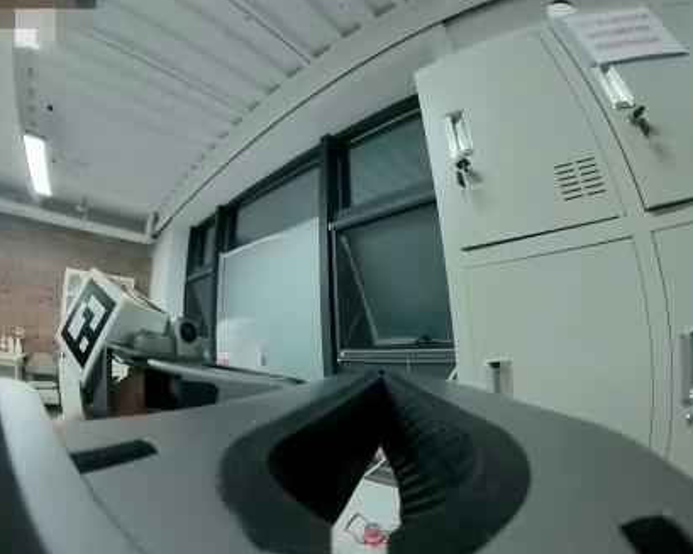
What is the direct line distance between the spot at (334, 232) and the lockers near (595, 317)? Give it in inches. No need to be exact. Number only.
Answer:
56
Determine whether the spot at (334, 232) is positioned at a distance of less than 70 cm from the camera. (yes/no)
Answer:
no
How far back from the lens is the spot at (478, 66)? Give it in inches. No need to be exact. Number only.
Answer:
15
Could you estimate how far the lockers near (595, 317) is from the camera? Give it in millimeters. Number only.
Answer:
251
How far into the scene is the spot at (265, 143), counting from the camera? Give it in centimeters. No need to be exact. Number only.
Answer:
182
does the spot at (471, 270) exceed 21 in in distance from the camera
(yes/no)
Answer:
no
